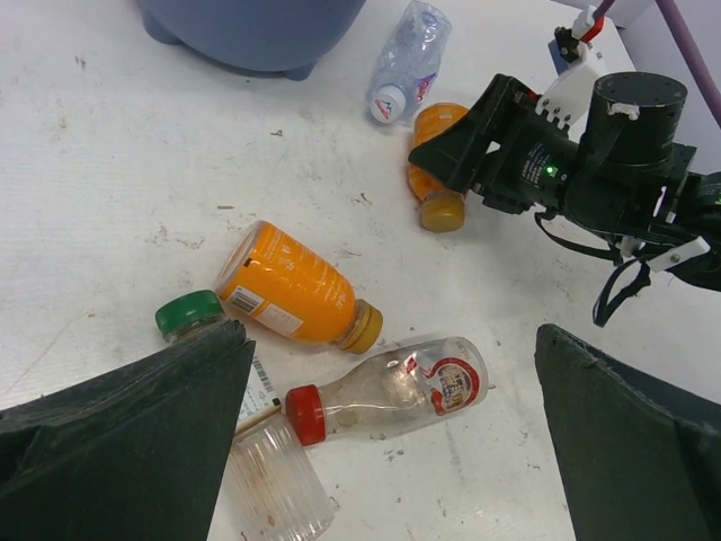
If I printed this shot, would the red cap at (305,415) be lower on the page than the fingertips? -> yes
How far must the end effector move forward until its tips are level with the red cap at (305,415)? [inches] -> 2.0
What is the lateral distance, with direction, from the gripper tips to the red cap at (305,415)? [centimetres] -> left: 6.1
